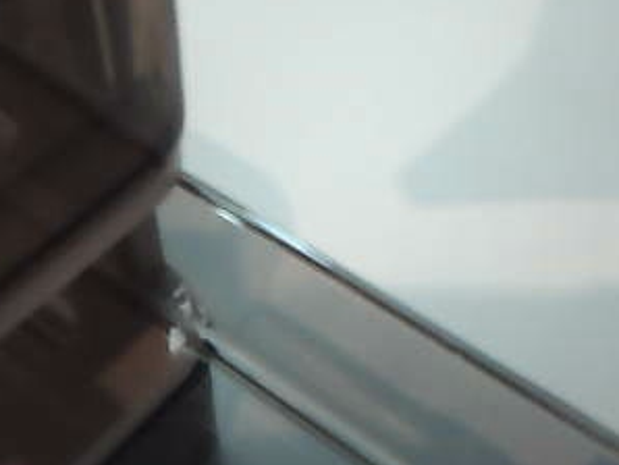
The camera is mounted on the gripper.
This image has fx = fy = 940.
Question: Depth reading at point x=379, y=104?
Options: 297 millimetres | 424 millimetres
Answer: 297 millimetres

Question: Find the difference in distance from the camera, point x=551, y=86 versus point x=399, y=420.
Options: 79 millimetres | 36 millimetres | 171 millimetres
Answer: 79 millimetres

Question: Tell me the distance from the viewpoint to point x=401, y=237.
Options: 263 millimetres | 107 millimetres | 69 millimetres | 168 millimetres
Answer: 263 millimetres

Question: Camera distance of point x=381, y=463?
Options: 118 millimetres | 218 millimetres
Answer: 218 millimetres

Question: Point x=208, y=75 to point x=401, y=237, how far?
Options: 134 millimetres | 89 millimetres
Answer: 89 millimetres

